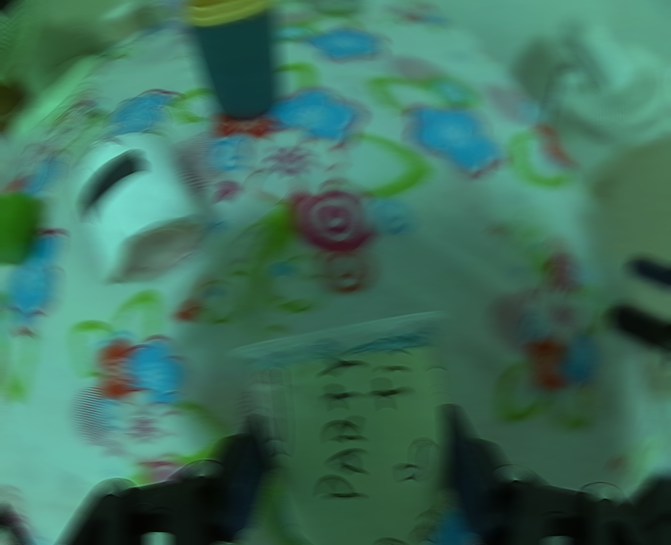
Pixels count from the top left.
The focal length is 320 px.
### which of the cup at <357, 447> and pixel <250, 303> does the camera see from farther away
pixel <250, 303>

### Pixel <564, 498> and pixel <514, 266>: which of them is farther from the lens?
pixel <514, 266>

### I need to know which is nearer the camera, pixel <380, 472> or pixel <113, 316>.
pixel <380, 472>

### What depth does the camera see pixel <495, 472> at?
67 millimeters

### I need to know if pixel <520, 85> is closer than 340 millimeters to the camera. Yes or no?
no

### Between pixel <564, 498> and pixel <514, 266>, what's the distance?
161 millimeters

